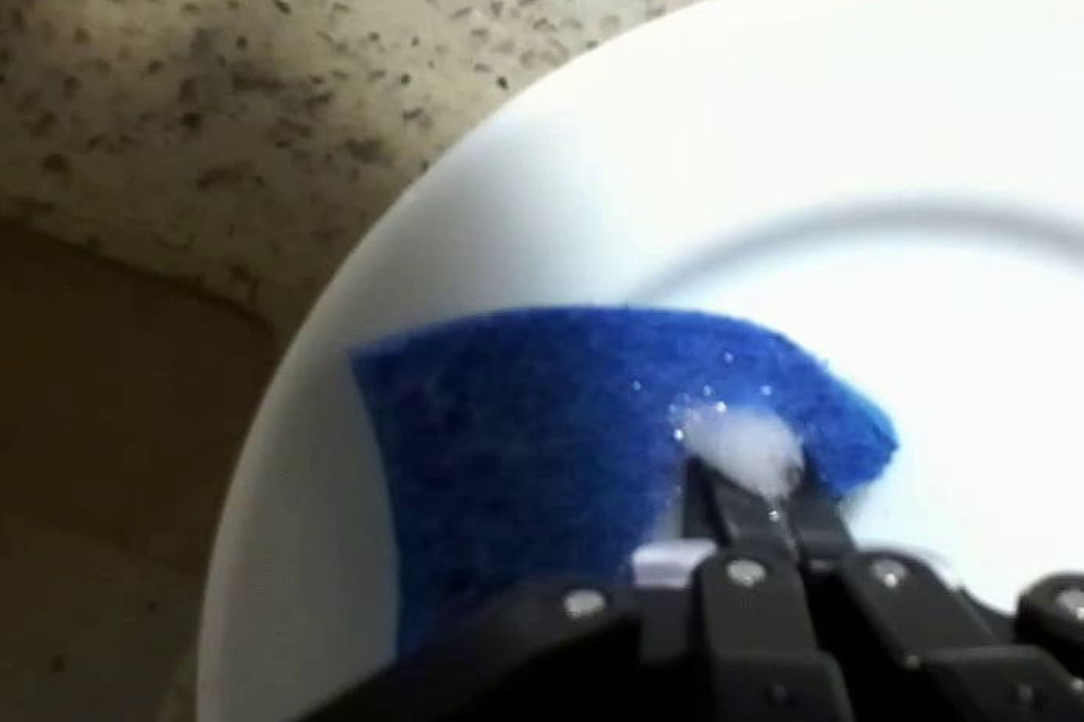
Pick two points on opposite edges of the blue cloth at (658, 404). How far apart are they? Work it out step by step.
Real span ≈ 6.6 cm
Endpoints: (389, 501), (806, 351)
Apparent span = sqrt((806 - 389)^2 + (501 - 351)^2) = 443 px
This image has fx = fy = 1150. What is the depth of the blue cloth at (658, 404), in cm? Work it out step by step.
Distance from the camera = focal length * real span / apparent span = 1150 * 6.6 / 443 = 17.1 cm
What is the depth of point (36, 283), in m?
0.347
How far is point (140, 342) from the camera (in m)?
0.345
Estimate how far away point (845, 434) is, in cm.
16.9
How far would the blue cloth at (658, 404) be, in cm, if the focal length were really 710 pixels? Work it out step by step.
Distance from the camera = focal length * real span / apparent span = 710 * 6.6 / 443 = 10.6 cm
